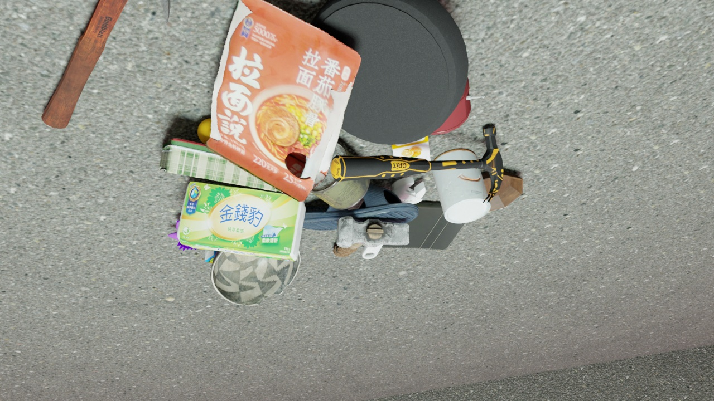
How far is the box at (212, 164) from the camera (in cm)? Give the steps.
Edges: (160, 168), (279, 190)
Real span ≈ 18.4 cm
Span in the image = √((279 - 160)² + (190 - 168)²) = 121 px
Focal length ≈ 510 px
Distance = focal length × real span / span in the image = 510 × 18.4 / 121 = 77.6 cm
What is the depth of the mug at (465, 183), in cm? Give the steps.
Edges: (450, 150), (470, 222)
Real span ≈ 13.1 cm
Span in the image = √((470 - 450)² + (222 - 150)²) = 75 px
Distance = focal length × real span / span in the image = 510 × 13.1 / 75 = 89.1 cm
